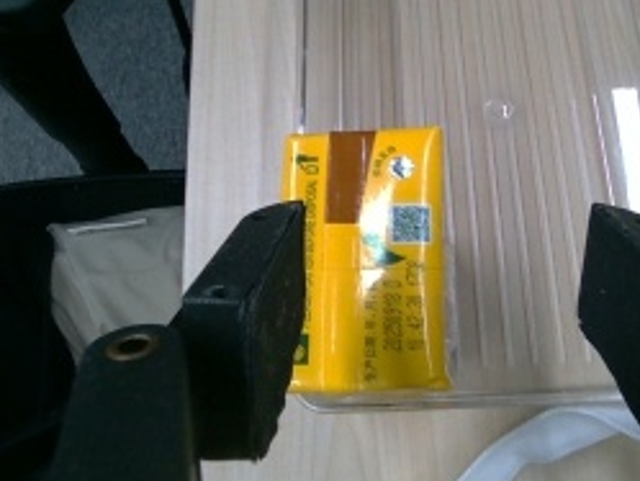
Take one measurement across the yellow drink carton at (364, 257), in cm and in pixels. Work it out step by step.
Real size ≈ 6.1 cm
Edge pixels: (361, 131), (369, 391)
Apparent size = sqrt((369 - 361)^2 + (391 - 131)^2) = 260 px
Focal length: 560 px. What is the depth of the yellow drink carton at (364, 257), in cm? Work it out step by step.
Depth = focal length * real size / apparent size = 560 * 6.1 / 260 = 13.1 cm
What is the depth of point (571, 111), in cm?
26.4
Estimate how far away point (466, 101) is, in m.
0.27
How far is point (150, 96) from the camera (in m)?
1.00
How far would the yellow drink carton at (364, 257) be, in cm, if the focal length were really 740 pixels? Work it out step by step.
Depth = focal length * real size / apparent size = 740 * 6.1 / 260 = 17.4 cm
